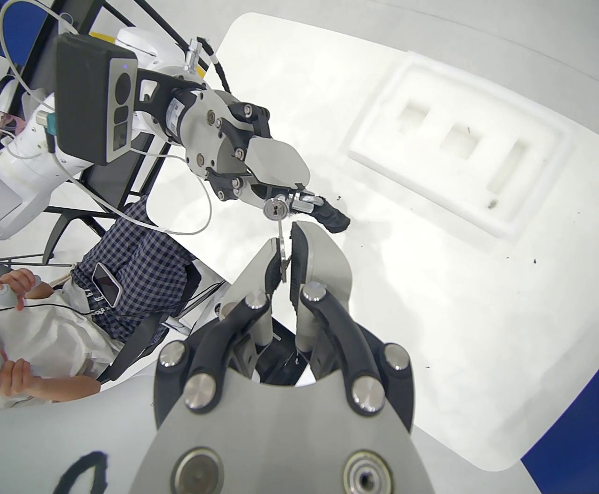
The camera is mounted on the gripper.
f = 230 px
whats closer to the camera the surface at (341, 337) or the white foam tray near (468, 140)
The surface at (341, 337)

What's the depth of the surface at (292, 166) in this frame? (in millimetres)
176 mm

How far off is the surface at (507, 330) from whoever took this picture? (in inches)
14.0 in

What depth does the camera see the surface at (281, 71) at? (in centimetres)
49.5 cm

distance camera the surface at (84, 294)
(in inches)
26.6 in

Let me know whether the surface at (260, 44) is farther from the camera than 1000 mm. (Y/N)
N

